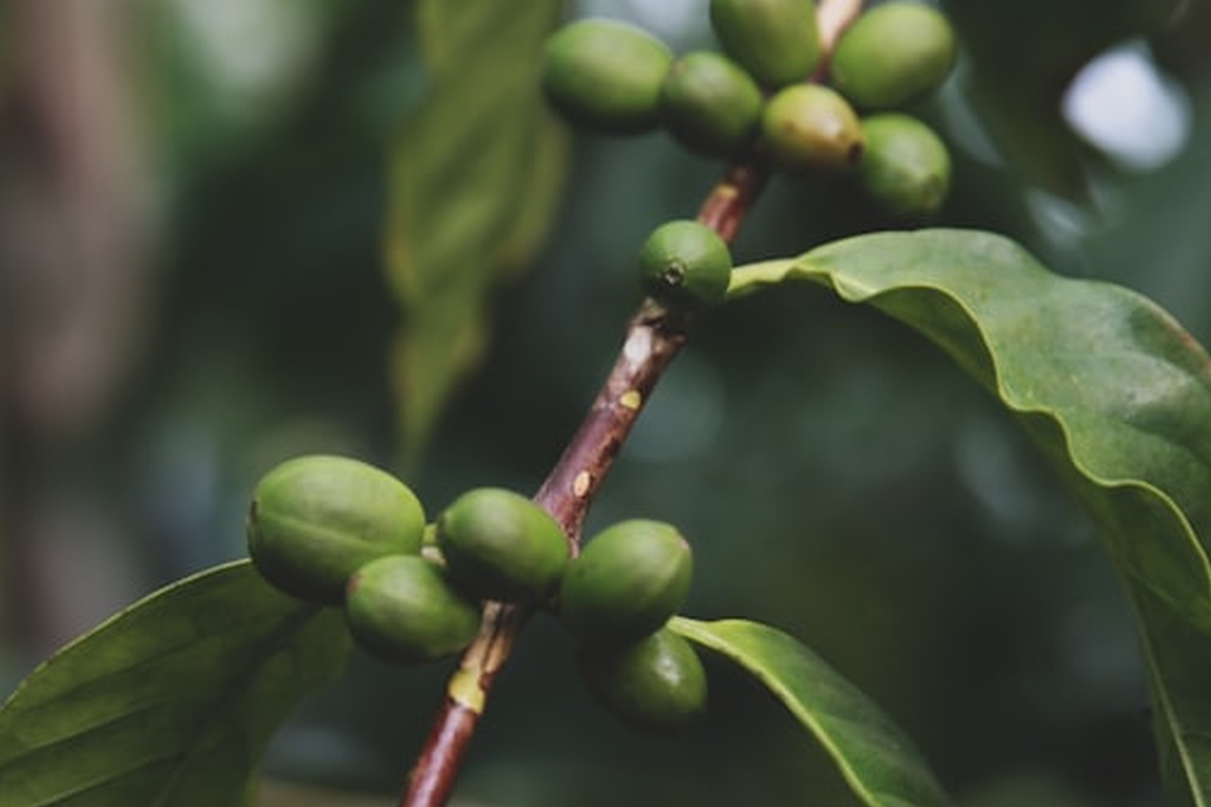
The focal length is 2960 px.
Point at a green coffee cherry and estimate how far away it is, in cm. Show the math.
Pixel: (328, 523)
Opposite edges: (249, 543), (420, 502)
Span in pixels = √((420 − 249)² + (543 − 502)²) = 176 px
Real span ≈ 1.4 cm
Depth = focal length × real span / span in pixels = 2960 × 1.4 / 176 = 23.5 cm
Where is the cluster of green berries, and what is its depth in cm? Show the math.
Pixel: (480, 567)
Opposite edges: (249, 509), (696, 654)
Span in pixels = √((696 − 249)² + (654 − 509)²) = 470 px
Real span ≈ 3.8 cm
Depth = focal length × real span / span in pixels = 2960 × 3.8 / 470 = 23.9 cm
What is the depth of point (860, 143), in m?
0.275
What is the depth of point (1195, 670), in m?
0.242
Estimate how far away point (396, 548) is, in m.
0.243
